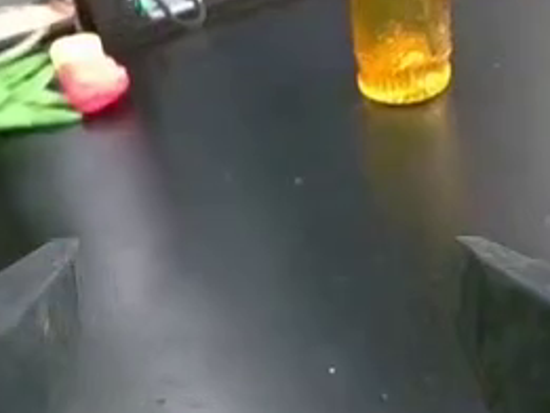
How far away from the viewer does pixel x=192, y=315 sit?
About 35.4 cm.
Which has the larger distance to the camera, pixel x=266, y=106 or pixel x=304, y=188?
Pixel x=266, y=106.
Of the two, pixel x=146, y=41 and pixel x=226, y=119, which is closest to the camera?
Pixel x=226, y=119.
